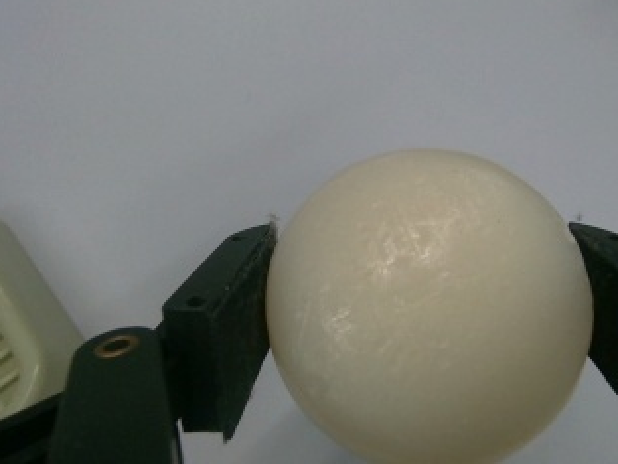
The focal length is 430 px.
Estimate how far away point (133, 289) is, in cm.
18.3
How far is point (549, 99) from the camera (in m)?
0.236
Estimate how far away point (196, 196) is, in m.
0.205
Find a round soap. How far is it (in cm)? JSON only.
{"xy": [431, 303], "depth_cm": 7.1}
